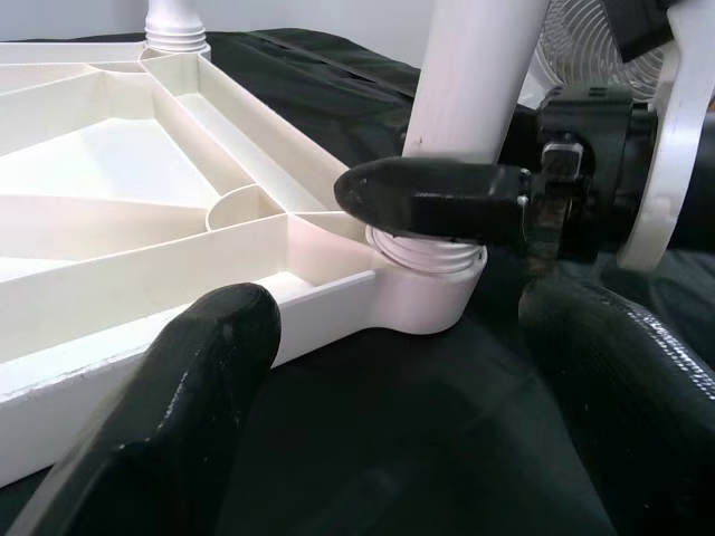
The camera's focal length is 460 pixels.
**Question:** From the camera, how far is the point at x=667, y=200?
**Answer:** About 12.3 cm from the camera.

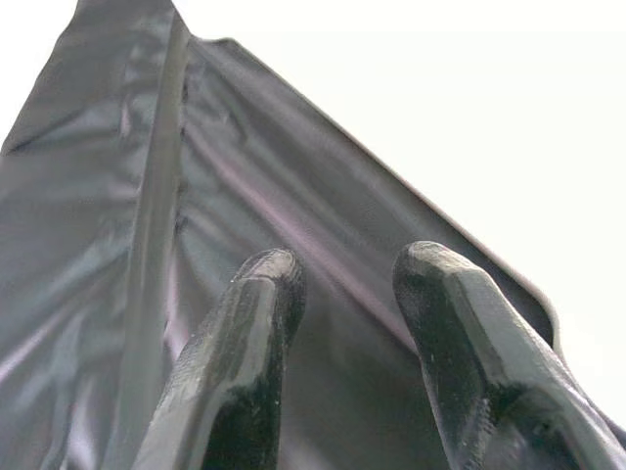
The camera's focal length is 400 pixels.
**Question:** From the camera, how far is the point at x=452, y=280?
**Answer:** About 7.2 cm from the camera.

